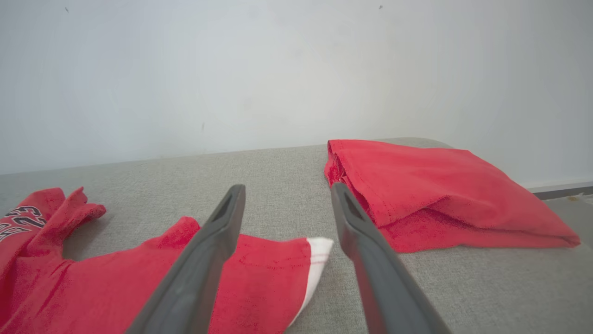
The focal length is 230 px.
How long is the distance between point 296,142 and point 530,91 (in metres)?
0.57

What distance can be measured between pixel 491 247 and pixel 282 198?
20.8 centimetres

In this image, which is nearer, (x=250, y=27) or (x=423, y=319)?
(x=423, y=319)

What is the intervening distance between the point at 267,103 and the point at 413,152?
33.2 centimetres

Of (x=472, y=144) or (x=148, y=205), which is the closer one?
(x=148, y=205)

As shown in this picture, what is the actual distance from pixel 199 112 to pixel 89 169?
23.3 cm

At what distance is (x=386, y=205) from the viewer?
0.19 m

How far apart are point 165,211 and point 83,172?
20.7cm

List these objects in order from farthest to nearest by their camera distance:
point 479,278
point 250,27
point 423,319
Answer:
point 250,27, point 479,278, point 423,319

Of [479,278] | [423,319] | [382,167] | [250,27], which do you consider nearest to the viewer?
[423,319]

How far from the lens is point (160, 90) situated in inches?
18.51

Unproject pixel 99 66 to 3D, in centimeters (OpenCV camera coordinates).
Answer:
(-39.5, -23.6, 43.6)

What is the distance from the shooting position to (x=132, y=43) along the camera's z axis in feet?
1.38

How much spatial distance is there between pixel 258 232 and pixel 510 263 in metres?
0.23

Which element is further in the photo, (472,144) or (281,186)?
(472,144)

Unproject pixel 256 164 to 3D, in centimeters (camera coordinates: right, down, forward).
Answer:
(-6.1, -3.0, 33.8)

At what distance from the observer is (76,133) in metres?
0.50

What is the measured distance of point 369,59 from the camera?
466mm

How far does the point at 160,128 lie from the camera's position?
0.51m

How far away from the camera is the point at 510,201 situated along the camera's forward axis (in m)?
0.21

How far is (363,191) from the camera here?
213 millimetres

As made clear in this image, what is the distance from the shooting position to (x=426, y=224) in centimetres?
20.4

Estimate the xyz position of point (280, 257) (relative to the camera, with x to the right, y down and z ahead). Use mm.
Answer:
(-14, 63, 196)
